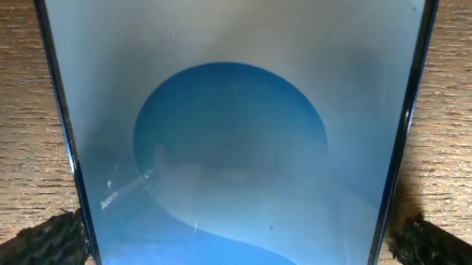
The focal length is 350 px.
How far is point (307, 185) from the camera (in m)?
0.084
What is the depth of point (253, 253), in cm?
9.2
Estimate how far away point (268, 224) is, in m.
0.088
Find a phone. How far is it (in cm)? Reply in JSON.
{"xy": [236, 28], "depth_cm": 6.9}
